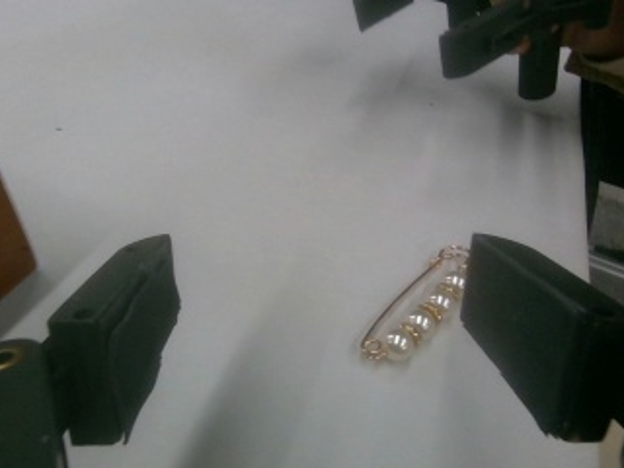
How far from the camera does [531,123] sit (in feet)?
1.03

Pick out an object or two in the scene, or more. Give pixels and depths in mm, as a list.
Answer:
- pin [418, 316]: 177 mm

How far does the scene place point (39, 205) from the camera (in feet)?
0.58

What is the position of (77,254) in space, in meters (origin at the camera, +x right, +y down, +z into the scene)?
(-0.096, 0.008, 0.165)

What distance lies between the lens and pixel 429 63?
0.36 meters

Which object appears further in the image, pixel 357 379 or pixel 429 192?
pixel 429 192

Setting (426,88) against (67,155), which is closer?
(67,155)

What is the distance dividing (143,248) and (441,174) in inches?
7.90

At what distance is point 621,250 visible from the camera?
146.0 cm

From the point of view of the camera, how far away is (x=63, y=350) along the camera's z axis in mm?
62

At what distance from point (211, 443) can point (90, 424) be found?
7.2 centimetres

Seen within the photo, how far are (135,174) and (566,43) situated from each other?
0.29 meters

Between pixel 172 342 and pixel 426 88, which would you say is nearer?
pixel 172 342

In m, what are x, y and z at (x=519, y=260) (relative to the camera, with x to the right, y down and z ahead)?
(0.040, 0.005, 0.085)

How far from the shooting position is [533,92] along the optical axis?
304mm

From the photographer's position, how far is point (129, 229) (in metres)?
0.18

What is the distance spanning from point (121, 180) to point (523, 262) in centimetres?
17.8

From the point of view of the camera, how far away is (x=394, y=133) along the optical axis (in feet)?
0.90
